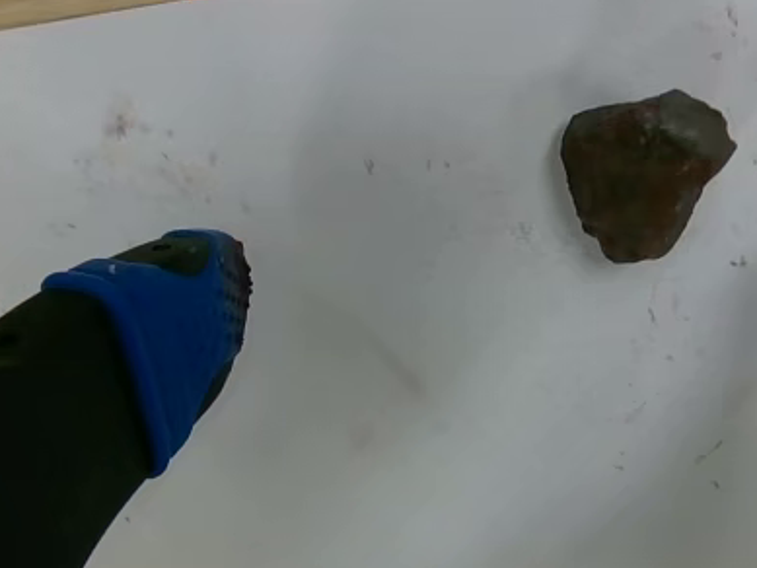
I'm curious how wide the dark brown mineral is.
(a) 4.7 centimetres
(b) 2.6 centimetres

(b)

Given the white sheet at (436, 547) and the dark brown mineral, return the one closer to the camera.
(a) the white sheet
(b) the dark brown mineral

(b)

